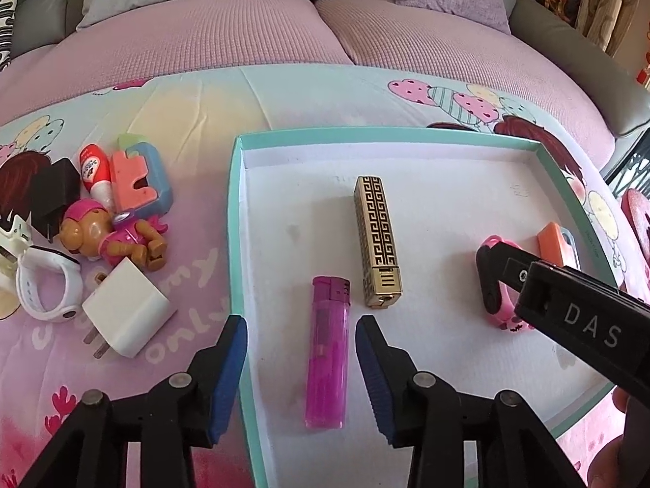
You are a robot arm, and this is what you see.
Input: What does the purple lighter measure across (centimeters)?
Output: 1.9
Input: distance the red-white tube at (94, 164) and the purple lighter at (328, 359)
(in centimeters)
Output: 22.2
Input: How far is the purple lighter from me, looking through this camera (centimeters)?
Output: 14.3
